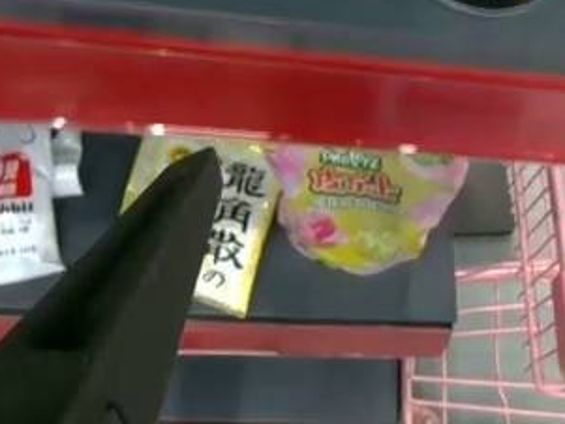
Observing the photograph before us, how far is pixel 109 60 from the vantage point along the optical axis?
0.24 meters

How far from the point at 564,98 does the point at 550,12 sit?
0.04 metres

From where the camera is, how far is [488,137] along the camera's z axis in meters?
0.25

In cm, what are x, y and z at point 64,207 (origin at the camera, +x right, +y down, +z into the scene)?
(-20.7, -0.5, 66.4)

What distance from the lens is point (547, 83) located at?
23.1cm

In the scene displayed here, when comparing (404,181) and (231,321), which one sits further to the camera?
(231,321)

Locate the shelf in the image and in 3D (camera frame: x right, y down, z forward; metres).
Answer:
[184, 70], at (-0.035, -0.053, 0.241)

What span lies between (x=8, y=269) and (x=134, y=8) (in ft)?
1.49

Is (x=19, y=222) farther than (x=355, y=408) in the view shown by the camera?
No

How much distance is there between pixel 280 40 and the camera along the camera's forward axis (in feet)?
0.76

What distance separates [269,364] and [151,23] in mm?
816

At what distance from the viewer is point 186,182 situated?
117 mm

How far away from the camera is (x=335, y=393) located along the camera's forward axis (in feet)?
3.19

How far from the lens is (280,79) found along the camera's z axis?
0.24 meters

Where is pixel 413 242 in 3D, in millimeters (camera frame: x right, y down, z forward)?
(127, 30, 586)

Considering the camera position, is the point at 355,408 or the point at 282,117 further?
the point at 355,408

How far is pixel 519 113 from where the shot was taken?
0.788 feet

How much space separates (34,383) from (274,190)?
1.869ft
